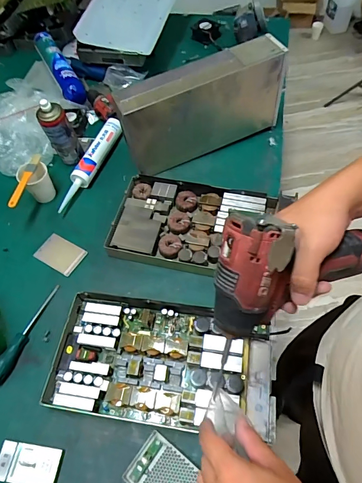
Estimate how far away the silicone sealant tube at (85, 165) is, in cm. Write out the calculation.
Opposite edges: (118, 119), (58, 213)
True size ≈ 29.1 cm
Size in pixels = √((118 - 58)² + (213 - 119)²) = 112 px
Focal length ≈ 340 px
Depth = focal length × true size / size in pixels = 340 × 29.1 / 112 = 88.3 cm
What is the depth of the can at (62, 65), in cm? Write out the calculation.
Opposite edges: (40, 32), (82, 104)
True size ≈ 25.3 cm
Size in pixels = √((82 - 40)² + (104 - 32)²) = 83 px
Depth = focal length × true size / size in pixels = 340 × 25.3 / 83 = 103.6 cm
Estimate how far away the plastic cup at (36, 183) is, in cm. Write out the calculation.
Opposite edges: (27, 162), (43, 203)
True size ≈ 10.7 cm
Size in pixels = √((43 - 27)² + (203 - 162)²) = 44 px
Depth = focal length × true size / size in pixels = 340 × 10.7 / 44 = 82.7 cm
